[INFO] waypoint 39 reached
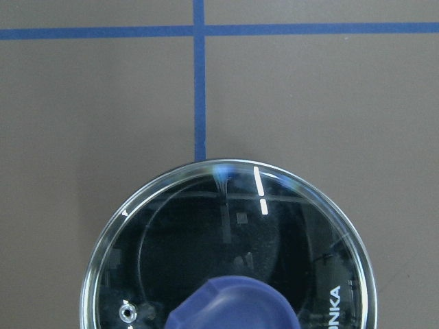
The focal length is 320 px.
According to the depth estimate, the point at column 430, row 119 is 29 cm from the camera.
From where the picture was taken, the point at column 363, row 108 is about 29 cm away.
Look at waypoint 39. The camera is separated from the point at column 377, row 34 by 29 cm.
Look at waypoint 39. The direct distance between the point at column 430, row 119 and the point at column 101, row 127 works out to 30 cm.
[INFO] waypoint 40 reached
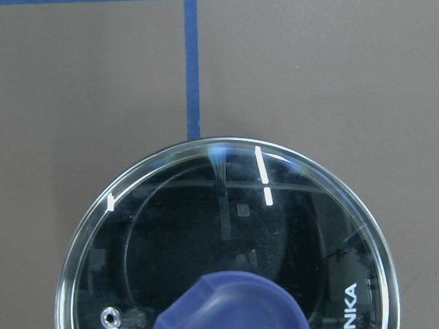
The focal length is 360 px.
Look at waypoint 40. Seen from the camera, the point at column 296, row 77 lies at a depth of 28 cm.
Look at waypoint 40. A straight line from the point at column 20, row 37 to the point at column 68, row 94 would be 6 cm long.
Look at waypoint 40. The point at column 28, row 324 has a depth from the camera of 28 cm.
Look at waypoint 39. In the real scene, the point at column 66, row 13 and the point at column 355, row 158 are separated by 29 cm, point to point.
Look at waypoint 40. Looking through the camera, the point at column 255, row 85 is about 28 cm away.
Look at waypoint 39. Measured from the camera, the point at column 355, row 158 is 28 cm away.
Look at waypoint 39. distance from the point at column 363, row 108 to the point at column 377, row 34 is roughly 7 cm
